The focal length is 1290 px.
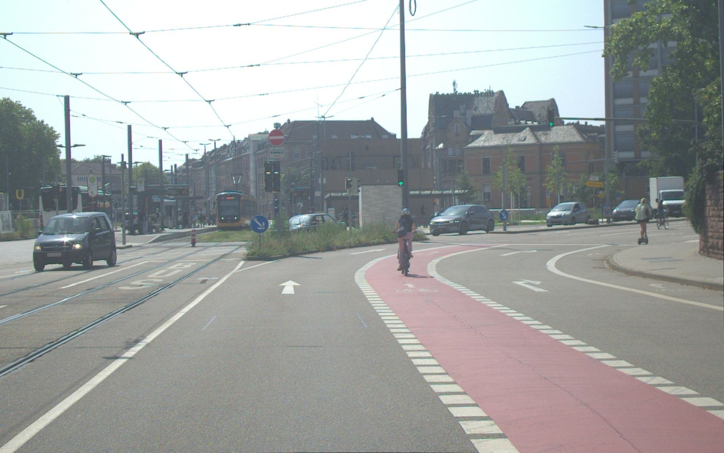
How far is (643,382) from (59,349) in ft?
22.7

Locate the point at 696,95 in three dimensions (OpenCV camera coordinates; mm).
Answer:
(12669, -4728, 48609)

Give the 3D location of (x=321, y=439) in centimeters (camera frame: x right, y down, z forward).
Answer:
(-26, 145, 869)

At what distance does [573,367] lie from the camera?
12.7 metres

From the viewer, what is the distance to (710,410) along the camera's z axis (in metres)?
9.67

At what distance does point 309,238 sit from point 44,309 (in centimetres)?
2410

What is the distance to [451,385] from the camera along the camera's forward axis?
11.4m

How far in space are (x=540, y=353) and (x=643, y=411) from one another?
430cm

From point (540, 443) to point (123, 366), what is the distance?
587 cm

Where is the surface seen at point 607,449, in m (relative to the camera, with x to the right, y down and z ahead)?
(1.58, 1.45, 8.26)

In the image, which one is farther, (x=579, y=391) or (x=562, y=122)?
(x=562, y=122)

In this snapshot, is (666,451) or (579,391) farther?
(579,391)

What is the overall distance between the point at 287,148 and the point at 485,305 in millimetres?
25404

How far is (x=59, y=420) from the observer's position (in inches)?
376

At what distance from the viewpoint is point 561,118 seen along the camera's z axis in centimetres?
5793

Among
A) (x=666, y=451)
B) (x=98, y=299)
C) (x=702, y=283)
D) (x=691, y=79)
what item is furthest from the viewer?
(x=691, y=79)

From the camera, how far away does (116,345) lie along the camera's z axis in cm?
1507

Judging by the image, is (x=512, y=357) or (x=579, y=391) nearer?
(x=579, y=391)

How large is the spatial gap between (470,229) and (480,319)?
49847 millimetres

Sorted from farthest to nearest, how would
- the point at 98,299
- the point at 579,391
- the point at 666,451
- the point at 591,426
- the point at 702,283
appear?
the point at 702,283 → the point at 98,299 → the point at 579,391 → the point at 591,426 → the point at 666,451

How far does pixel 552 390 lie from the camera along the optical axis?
11023 millimetres

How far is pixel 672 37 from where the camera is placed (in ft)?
172

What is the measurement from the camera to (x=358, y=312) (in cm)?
2019
